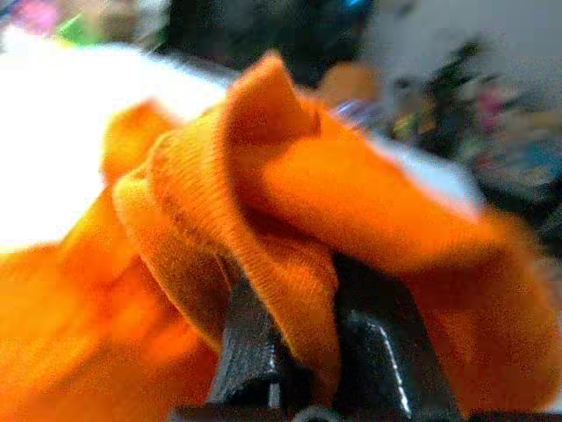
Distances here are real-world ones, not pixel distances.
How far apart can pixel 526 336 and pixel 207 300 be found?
0.220ft

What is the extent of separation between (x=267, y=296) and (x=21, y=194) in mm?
310

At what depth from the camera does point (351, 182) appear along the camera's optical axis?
0.06 m

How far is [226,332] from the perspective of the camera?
62 millimetres

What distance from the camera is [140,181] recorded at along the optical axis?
80 millimetres

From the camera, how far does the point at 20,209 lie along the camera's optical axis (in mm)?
271

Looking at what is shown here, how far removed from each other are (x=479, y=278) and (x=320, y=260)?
0.107 feet

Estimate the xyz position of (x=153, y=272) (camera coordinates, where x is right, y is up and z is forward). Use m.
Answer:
(-0.029, -0.015, 0.080)

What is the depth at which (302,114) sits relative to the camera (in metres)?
0.07

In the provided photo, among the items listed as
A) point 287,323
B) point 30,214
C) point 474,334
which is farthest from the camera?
point 30,214

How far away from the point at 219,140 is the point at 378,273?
3.6 cm

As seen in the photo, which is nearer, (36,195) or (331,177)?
(331,177)

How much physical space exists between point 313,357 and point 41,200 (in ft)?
1.00

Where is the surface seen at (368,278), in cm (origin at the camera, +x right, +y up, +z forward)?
(1.5, -1.2, 6.3)

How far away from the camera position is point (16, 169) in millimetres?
312

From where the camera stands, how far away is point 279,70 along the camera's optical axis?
67 mm

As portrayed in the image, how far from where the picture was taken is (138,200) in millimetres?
77

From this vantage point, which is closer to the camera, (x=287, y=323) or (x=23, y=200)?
(x=287, y=323)

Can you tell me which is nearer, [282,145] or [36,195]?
[282,145]

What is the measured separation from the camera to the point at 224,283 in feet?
0.26

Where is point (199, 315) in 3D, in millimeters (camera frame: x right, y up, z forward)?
(-19, -25, 83)

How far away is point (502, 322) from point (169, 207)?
70 millimetres

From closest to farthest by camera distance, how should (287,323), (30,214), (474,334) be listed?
(287,323) → (474,334) → (30,214)
